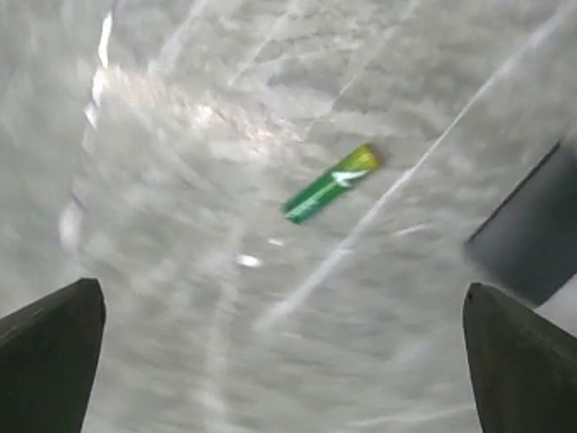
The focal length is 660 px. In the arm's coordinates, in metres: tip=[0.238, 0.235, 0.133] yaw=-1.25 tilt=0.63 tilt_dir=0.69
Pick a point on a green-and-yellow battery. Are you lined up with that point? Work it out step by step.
Green-and-yellow battery: at (360, 162)
Going straight down, the gripper lands at: (371, 177)
Error right in the picture ≈ -0.004 m
Error up in the picture ≈ 0.007 m
Picture right, in the arm's axes = (cos(yaw), sin(yaw)) = (cos(-1.25), sin(-1.25)) = (0.315, -0.949)
Picture up, in the arm's axes = (-sin(yaw), cos(yaw)) = (0.949, 0.315)
Move = error right × picture right + error up × picture up = -0.004 × (0.315, -0.949) + 0.007 × (0.949, 0.315) = (0.005, 0.006) m
New position = tip + move = (0.238, 0.235) + (0.005, 0.006) = (0.243, 0.241) m
Distance to move = √(0.005² + 0.006²) = 0.008 m
Lined up (within 0.02 m)? 0.008 < 0.02, so yes
